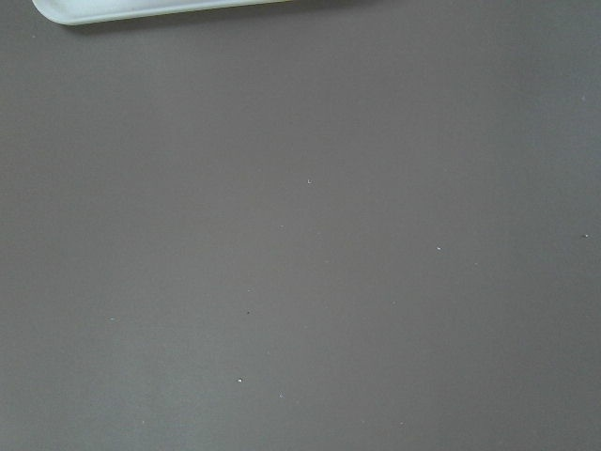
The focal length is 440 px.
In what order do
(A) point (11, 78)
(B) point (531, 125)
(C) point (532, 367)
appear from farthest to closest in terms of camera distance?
1. (A) point (11, 78)
2. (C) point (532, 367)
3. (B) point (531, 125)

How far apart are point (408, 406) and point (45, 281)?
1.105ft

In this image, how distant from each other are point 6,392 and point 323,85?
40.7cm

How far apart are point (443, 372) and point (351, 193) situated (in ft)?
0.540

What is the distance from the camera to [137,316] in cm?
38.6

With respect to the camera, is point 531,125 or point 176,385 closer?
point 531,125

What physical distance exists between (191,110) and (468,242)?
0.808ft

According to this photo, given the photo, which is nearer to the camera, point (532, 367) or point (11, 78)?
point (532, 367)

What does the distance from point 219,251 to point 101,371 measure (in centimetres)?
16.1

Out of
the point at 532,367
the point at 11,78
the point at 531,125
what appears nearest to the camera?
the point at 531,125

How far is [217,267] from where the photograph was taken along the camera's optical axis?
0.371 m

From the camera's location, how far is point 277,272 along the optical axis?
14.35 inches

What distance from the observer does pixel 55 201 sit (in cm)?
38.4

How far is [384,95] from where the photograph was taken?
33.7 centimetres

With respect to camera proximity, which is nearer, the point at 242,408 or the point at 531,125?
the point at 531,125

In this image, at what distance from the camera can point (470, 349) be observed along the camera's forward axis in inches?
13.83

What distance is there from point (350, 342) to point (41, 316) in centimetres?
28.1

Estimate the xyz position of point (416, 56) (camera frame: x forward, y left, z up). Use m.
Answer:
(0.330, -0.087, 0.130)

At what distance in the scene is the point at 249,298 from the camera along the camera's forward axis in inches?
14.59

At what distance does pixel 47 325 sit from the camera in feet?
1.310

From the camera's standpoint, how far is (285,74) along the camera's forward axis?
1.131ft

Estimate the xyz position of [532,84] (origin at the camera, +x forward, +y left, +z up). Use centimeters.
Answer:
(32.2, -17.1, 10.6)

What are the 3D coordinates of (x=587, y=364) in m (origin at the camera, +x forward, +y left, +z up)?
(0.340, -0.224, -0.107)
